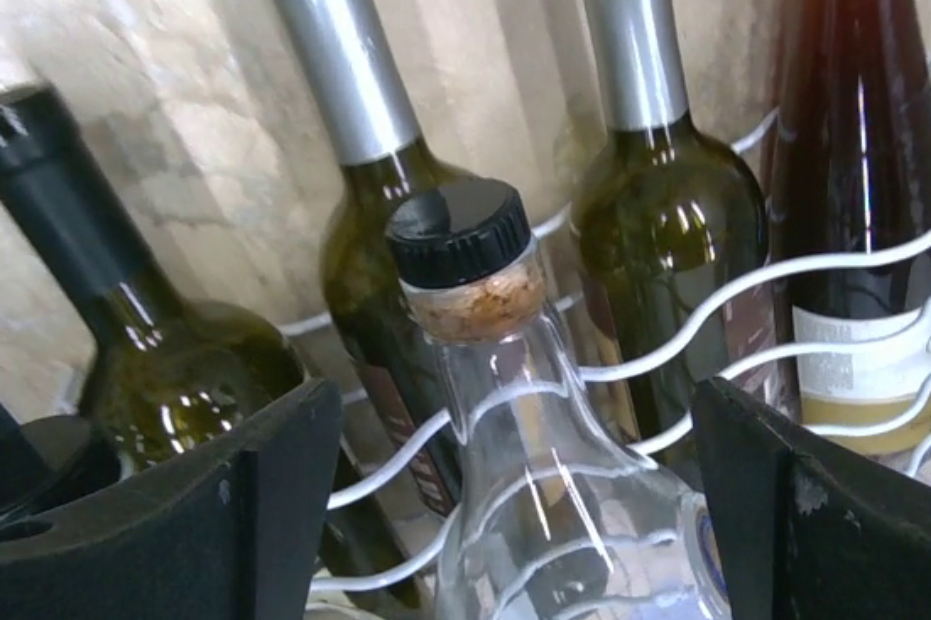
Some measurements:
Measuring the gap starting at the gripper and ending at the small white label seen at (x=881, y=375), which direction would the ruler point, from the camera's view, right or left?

right

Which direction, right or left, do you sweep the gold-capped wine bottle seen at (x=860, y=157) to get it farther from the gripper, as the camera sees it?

right

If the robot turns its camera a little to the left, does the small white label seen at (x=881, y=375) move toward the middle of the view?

no

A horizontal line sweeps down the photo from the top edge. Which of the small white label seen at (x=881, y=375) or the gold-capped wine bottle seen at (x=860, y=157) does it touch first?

the gold-capped wine bottle

